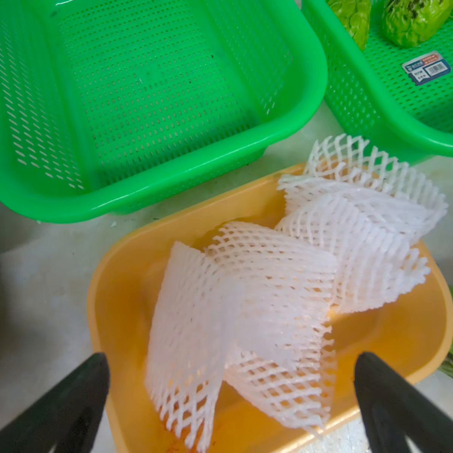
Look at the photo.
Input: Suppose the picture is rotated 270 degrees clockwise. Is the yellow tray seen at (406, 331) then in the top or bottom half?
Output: Top.
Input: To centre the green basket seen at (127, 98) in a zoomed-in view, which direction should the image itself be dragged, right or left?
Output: Right.
